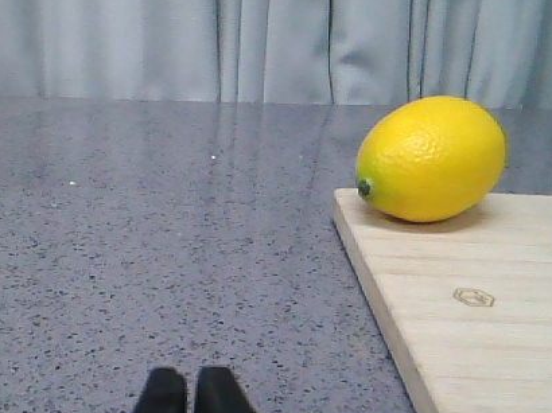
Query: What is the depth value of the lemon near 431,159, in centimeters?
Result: Looks like 34 centimeters.
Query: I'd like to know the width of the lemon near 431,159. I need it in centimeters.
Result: roughly 8 centimeters
